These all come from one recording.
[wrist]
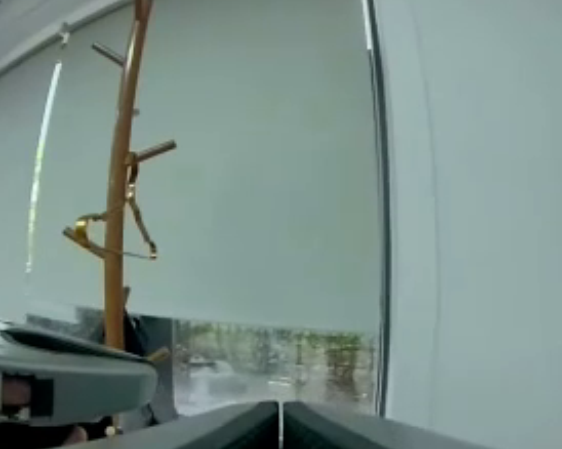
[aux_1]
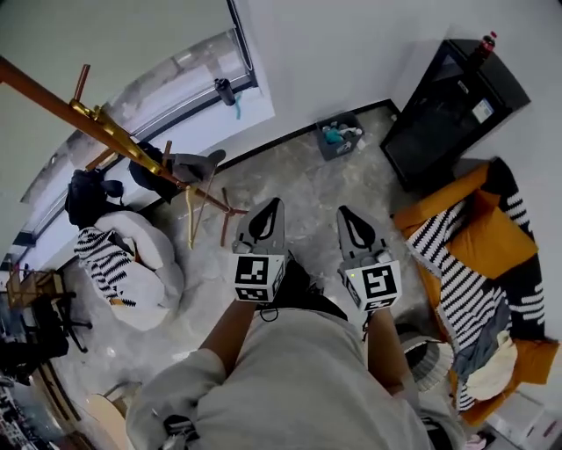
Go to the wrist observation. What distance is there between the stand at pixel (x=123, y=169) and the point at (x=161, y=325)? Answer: about 897 mm
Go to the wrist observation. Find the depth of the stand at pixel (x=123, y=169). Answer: about 535 mm
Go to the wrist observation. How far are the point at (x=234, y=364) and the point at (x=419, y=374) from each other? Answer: about 796 mm
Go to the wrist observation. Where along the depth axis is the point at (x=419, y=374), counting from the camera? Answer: about 673 mm
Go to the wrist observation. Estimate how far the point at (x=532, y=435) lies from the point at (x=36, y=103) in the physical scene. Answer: about 2792 mm
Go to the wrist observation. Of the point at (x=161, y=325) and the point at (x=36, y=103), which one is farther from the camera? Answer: the point at (x=36, y=103)
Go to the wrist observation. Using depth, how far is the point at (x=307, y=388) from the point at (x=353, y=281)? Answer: about 507 mm
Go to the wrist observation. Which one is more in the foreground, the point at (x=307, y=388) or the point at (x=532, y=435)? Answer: the point at (x=532, y=435)
